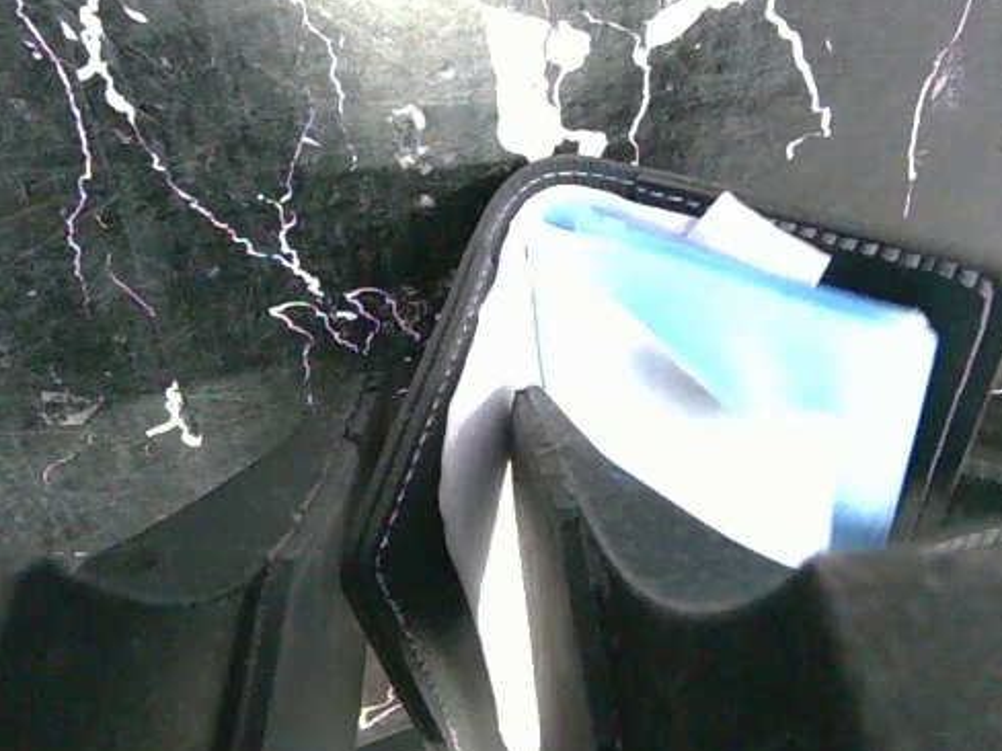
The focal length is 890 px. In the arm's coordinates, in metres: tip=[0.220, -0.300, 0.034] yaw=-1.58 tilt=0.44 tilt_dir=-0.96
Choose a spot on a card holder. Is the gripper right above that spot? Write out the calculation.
Card holder: at (399, 573)
Spot straight below the gripper: (444, 401)
Offset right in the picture ≈ -0.018 m
Offset up in the picture ≈ 0.005 m (as if seen from straight overhead; perspective puts the point's pixel below the landing spot)
Picture right, in the arm's axes = (cos(yaw), sin(yaw)) = (cos(-1.58), sin(-1.58)) = (-0.009, -1.000)
Picture up, in the arm's axes = (-sin(yaw), cos(yaw)) = (1.000, -0.009)
Move = offset right × picture right + offset up × picture up = -0.018 × (-0.009, -1.000) + 0.005 × (1.000, -0.009) = (0.005, 0.018) m
Goal = tip + move = (0.220, -0.300) + (0.005, 0.018) = (0.225, -0.282) m
Distance to move = √(0.005² + 0.018²) = 0.019 m
Lined up (within 0.02 m)? 0.019 < 0.02, so yes
